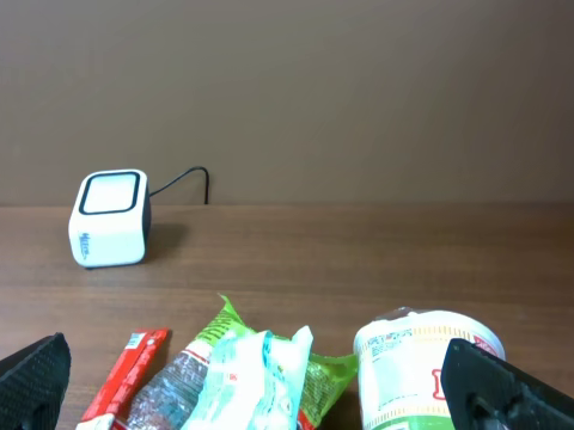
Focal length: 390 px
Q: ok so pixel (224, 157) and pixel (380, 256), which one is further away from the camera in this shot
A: Pixel (224, 157)
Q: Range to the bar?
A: 29.2 centimeters
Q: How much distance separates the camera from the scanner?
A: 45.9 centimeters
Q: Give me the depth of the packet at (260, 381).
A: 23.8 centimeters
